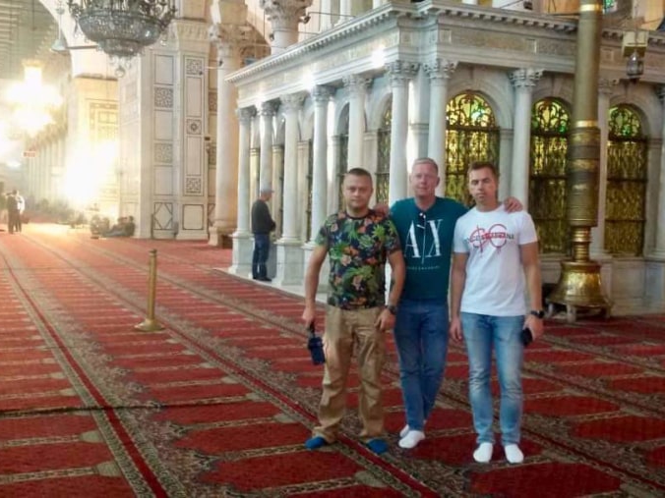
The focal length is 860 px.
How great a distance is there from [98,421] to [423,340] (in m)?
1.76

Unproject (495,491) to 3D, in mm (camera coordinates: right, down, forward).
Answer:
(667, 996, 3521)

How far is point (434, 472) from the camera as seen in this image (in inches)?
148

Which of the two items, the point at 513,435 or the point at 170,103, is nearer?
the point at 513,435

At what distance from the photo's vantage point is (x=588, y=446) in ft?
13.8

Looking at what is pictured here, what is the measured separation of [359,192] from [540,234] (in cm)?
609

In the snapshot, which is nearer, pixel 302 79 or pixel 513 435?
pixel 513 435

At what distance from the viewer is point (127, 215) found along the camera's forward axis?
2411cm

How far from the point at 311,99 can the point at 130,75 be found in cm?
1408

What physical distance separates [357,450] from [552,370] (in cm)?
251

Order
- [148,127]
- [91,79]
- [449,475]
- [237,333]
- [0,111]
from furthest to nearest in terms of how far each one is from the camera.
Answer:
[0,111]
[91,79]
[148,127]
[237,333]
[449,475]

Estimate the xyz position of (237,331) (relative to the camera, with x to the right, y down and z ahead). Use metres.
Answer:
(-0.84, 0.73, 7.66)

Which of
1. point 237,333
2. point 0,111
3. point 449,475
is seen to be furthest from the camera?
point 0,111

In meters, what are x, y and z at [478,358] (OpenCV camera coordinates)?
(0.66, 0.49, 3.86)

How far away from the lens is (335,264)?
4.00 m

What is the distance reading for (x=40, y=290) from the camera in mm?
10537

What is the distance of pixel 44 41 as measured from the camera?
114 feet

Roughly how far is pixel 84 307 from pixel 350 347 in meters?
5.62

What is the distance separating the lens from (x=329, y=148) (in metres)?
10.7

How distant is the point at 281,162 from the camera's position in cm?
1251

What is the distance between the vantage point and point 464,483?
142 inches

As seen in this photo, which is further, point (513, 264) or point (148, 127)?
point (148, 127)

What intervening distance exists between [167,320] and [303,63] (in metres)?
4.25
